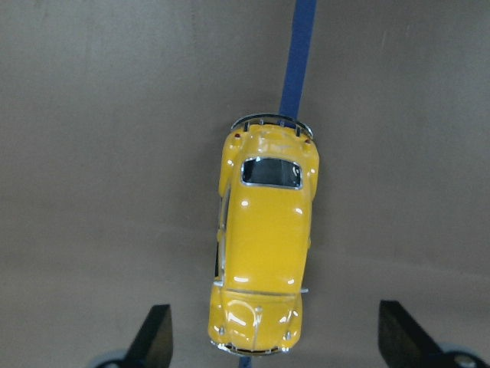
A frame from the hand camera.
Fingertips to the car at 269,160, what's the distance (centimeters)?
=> ~6.8cm
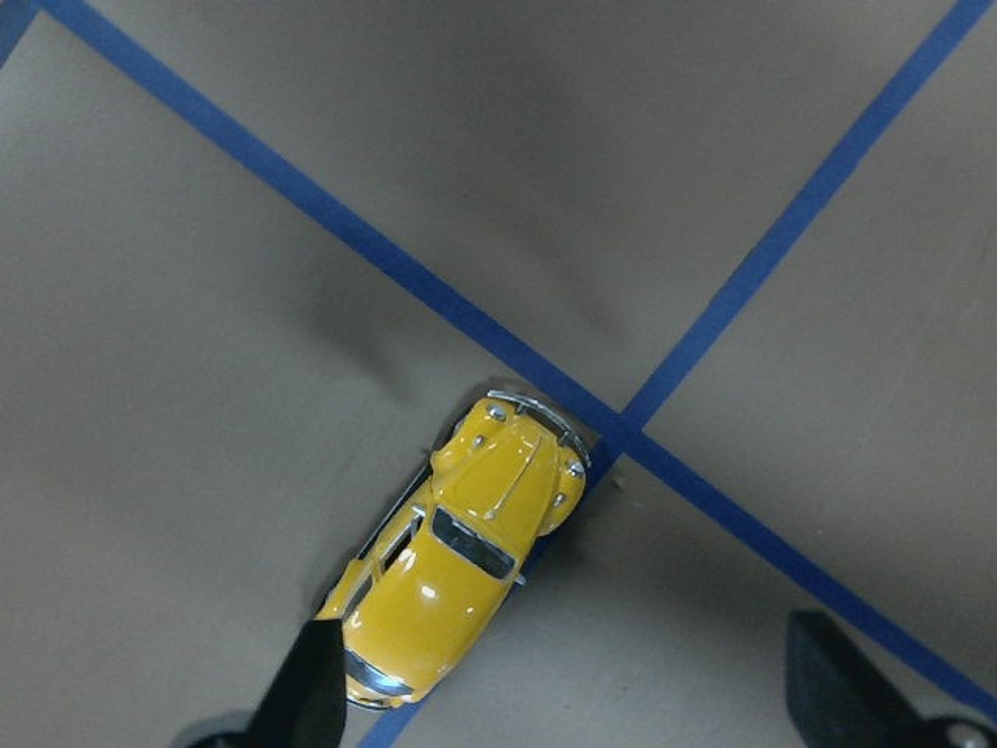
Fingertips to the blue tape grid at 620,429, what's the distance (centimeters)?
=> ~9.2cm
